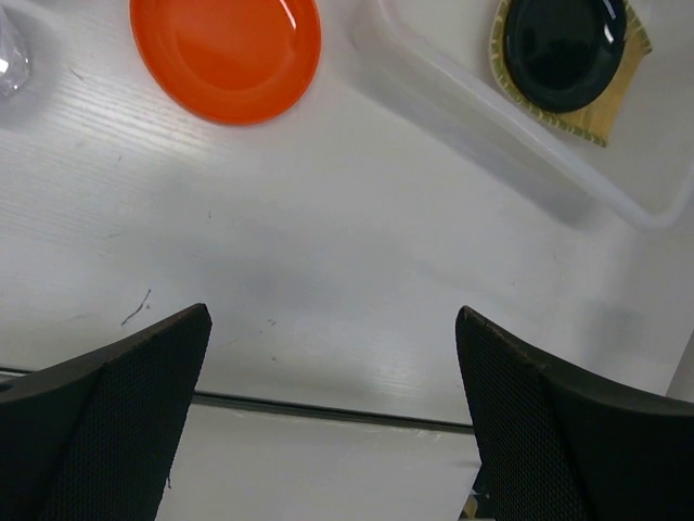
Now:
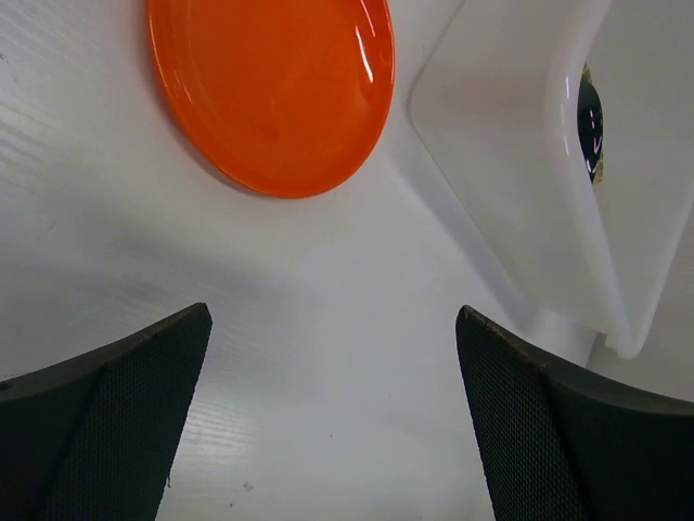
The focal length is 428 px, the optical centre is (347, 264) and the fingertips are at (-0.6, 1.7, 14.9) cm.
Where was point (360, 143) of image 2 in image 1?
[298, 77]
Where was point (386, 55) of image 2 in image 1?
[303, 4]
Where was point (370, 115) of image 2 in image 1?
[299, 58]
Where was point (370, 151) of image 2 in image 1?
[310, 80]
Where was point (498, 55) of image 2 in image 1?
out of view
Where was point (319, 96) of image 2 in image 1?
[257, 52]
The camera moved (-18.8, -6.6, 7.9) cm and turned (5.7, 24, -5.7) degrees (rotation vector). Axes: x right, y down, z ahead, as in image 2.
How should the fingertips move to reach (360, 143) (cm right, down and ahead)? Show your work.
Match in image 1: (298, 77)
Lens distortion: small
With the camera's turn undone = (298, 77) rotated by (-5.7, -24, 5.7) degrees = (122, 91)
Disparity in x = 122 - 360 = -238 px
Pixels from centre = 122 - 347 = -225 px
Depth = (focal length × move right - pixels from centre × move ahead) / disparity = (428 × (-18.8) - (-225) × 7.9) / (-238) = (-8046.4 - (-1777.5)) / (-238) = -6268.9 / (-238) = 26.3 cm
Right of the camera = (x - centre x) × depth / focal length = (360 - 347) × 26.3 / 428 = 0.8 cm
Down from the camera = (y - centre y) × depth / focal length = (143 - 264) × 26.3 / 428 = -7.4 cm
From the fingertips = (right, down, depth) - fingertips = (0.8, -7.4, 26.3) - (-0.6, 1.7, 14.9) = (1.4, -9.1, 11.4) cm
Between the fingers? no
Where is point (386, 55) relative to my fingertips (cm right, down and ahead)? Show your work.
Match in image 1: (303, 4)
Lens distortion: small
With the camera's turn undone = (303, 4) rotated by (-5.7, -24, 5.7) degrees = (138, 19)
Disparity in x = 138 - 386 = -248 px
Pixels from centre = 138 - 347 = -209 px
Depth = (focal length × move right - pixels from centre × move ahead) / disparity = (428 × (-18.8) - (-209) × 7.9) / (-248) = (-8046.4 - (-1651.1)) / (-248) = -6395.3 / (-248) = 25.8 cm
Right of the camera = (x - centre x) × depth / focal length = (386 - 347) × 25.8 / 428 = 2.4 cm
Down from the camera = (y - centre y) × depth / focal length = (55 - 264) × 25.8 / 428 = -12.6 cm
From the fingertips = (right, down, depth) - fingertips = (2.4, -12.6, 25.8) - (-0.6, 1.7, 14.9) = (3.0, -14.3, 10.9) cm
Between the fingers? no
